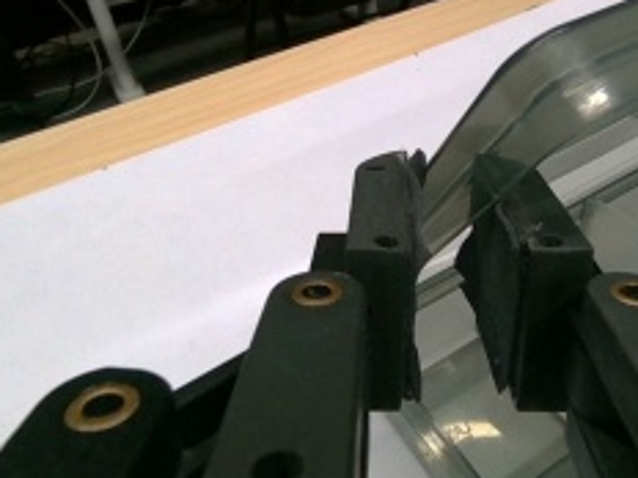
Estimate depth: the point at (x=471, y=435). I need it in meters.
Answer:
It's roughly 0.192 m from the lens.
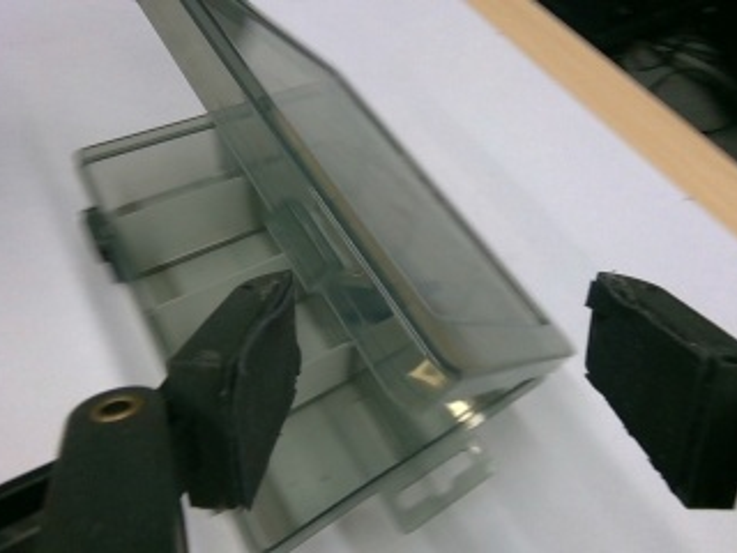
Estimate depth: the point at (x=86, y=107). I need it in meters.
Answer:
It's roughly 0.312 m from the lens.
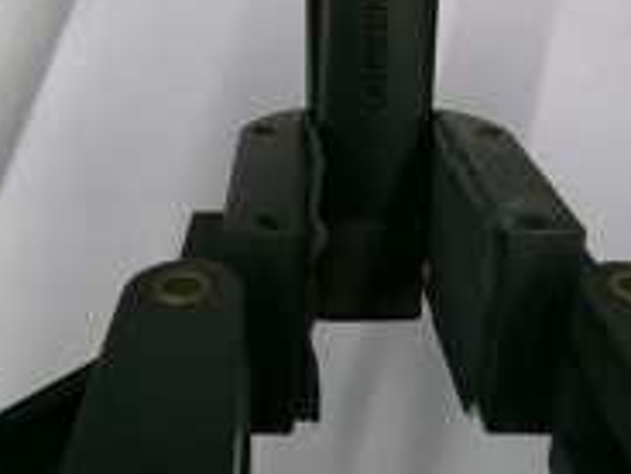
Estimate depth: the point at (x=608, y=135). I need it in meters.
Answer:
It's roughly 0.143 m from the lens.
